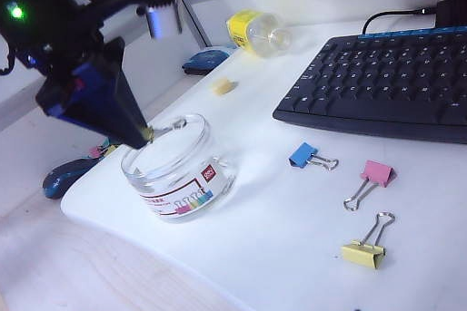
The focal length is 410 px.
(1) How wide does the yellow-capped bottle measure?
Options: 14.4 centimeters | 6.6 centimeters
Solution: 6.6 centimeters
(2) I need to know which of the yellow clip @ (x=360, y=253) and the yellow-capped bottle is farther from the camera.
Options: the yellow-capped bottle | the yellow clip
Solution: the yellow-capped bottle
(3) How far would I have to move to get from the yellow-capped bottle @ (x=254, y=31) to the yellow clip @ (x=360, y=253) in a straight line?
Options: 45.2 centimeters | 67.0 centimeters
Solution: 45.2 centimeters
